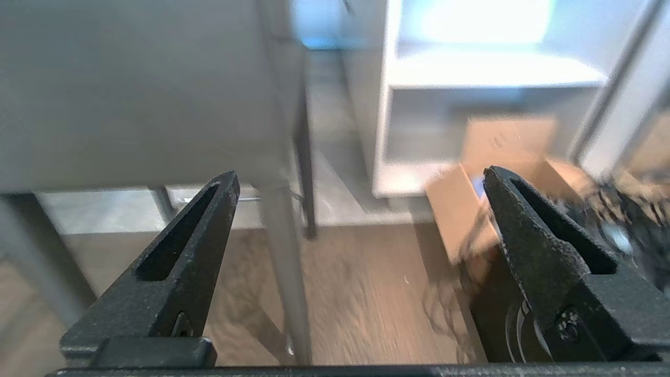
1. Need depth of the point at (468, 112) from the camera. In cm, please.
121.4 cm
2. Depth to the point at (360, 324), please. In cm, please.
79.7 cm
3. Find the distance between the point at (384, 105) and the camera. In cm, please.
82.4 cm
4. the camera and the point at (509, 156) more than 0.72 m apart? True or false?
True
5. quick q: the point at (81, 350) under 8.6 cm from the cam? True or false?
True
